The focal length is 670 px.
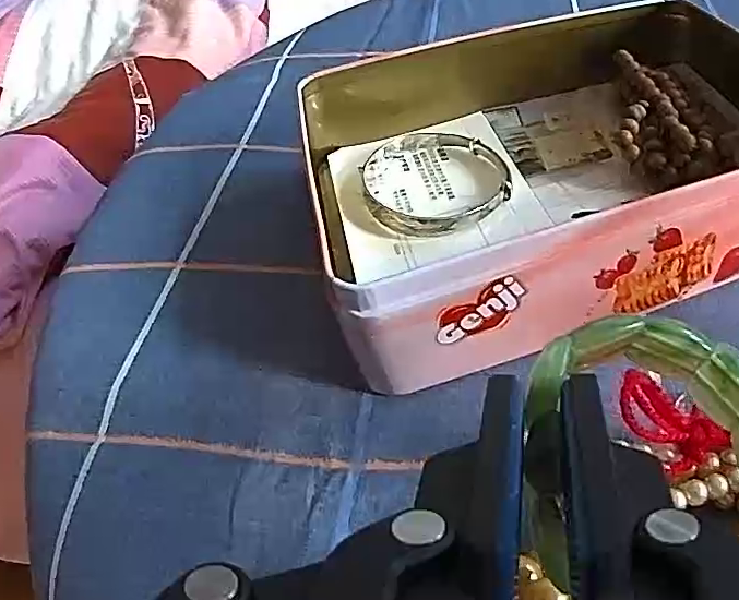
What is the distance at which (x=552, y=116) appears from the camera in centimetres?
30.4

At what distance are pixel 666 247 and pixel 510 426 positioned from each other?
0.388 ft

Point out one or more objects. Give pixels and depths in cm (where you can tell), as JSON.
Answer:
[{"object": "table", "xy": [223, 343], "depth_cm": 23.8}, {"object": "green bangle", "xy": [730, 398]}, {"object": "bed", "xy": [15, 123]}, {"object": "silver bangle", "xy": [436, 180]}, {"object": "open pink tin", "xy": [636, 272], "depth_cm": 19.6}]

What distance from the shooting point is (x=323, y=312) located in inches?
9.54

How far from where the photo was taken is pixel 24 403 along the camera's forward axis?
48.5cm

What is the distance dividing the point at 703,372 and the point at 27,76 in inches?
31.40

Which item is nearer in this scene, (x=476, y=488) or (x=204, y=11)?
(x=476, y=488)

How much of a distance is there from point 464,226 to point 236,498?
13.5 cm

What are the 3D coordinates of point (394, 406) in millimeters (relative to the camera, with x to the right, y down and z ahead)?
(7, 33, 209)

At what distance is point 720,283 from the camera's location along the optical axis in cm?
20.8

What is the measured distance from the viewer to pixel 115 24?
73.2 centimetres

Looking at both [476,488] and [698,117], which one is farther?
[698,117]

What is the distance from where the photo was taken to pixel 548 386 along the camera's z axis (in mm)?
120

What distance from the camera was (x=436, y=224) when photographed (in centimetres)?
25.5

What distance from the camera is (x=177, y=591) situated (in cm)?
7.4

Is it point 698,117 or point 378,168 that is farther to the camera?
point 378,168

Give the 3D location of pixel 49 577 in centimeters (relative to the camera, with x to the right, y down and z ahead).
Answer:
(-10.2, 8.5, 17.8)

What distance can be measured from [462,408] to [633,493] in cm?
11.9
